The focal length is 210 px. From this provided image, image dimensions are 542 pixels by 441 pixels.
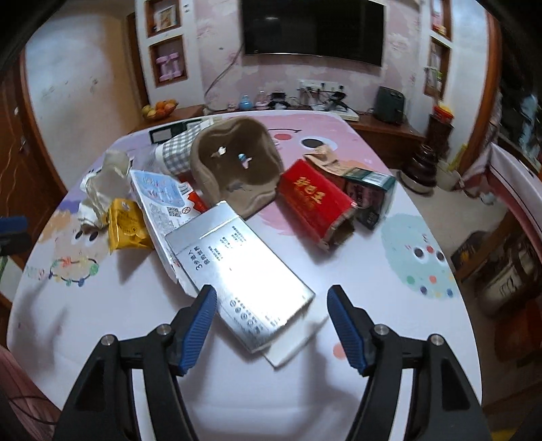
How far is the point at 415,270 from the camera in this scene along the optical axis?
166 mm

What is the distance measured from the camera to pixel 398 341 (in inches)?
2.42

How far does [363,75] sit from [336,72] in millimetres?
245

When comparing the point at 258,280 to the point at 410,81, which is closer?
the point at 258,280

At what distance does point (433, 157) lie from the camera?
1.108m

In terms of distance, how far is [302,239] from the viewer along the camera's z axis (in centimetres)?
19.7

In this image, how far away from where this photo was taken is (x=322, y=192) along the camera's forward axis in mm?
172

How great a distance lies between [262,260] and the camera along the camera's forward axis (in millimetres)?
146

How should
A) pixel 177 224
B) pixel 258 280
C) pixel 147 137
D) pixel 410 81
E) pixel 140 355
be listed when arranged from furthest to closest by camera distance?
pixel 410 81
pixel 147 137
pixel 177 224
pixel 258 280
pixel 140 355

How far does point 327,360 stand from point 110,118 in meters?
3.033

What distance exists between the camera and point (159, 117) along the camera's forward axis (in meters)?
1.082

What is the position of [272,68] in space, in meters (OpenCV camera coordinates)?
(0.006, -1.246, 1.201)

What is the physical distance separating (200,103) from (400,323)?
5.609ft

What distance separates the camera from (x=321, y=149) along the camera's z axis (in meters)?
0.216

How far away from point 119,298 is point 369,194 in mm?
262

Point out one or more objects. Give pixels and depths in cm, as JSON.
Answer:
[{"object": "brown moulded pulp tray", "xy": [236, 166], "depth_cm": 23.3}, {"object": "cartoon-printed tablecloth", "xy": [390, 305], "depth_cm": 14.7}, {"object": "dark green box", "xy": [369, 197], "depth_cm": 18.3}, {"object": "yellow snack packet", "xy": [126, 224], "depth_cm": 16.0}, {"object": "red box", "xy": [315, 204], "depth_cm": 17.2}]

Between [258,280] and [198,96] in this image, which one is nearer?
[258,280]

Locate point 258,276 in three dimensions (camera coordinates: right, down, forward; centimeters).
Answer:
(-0.9, 2.9, 13.9)
